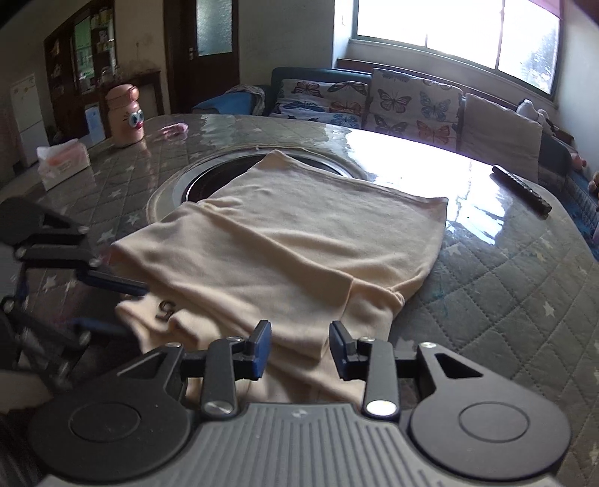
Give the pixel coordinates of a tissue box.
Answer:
(63,161)

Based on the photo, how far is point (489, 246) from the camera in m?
0.294

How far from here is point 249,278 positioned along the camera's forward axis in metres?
0.230

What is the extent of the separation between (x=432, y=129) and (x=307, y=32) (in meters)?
1.168

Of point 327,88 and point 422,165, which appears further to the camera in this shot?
point 327,88

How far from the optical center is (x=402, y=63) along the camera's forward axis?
74.24 inches

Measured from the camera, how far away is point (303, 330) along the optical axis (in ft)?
0.632

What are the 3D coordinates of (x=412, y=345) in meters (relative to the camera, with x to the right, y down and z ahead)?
(0.088, 0.068, 0.197)

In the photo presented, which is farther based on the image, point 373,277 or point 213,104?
point 213,104

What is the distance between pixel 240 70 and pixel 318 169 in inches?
83.40

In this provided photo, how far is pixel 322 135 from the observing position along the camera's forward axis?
0.545 m

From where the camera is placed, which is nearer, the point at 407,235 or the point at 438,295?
the point at 438,295

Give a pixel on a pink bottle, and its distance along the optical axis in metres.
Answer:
(125, 116), 0.487 metres

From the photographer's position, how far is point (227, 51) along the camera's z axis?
80.58 inches

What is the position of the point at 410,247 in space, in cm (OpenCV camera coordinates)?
(11.7, -1.2, 27.5)

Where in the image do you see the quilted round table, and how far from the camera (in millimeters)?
(505,299), 229 millimeters

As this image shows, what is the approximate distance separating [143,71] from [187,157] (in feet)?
9.140

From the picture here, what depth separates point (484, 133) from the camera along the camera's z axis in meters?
1.353

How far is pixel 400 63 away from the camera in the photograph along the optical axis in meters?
1.889

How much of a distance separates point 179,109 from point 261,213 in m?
2.892

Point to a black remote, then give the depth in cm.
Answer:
(520, 187), 42.3 cm

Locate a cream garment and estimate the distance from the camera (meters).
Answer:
(284,254), 0.241 meters
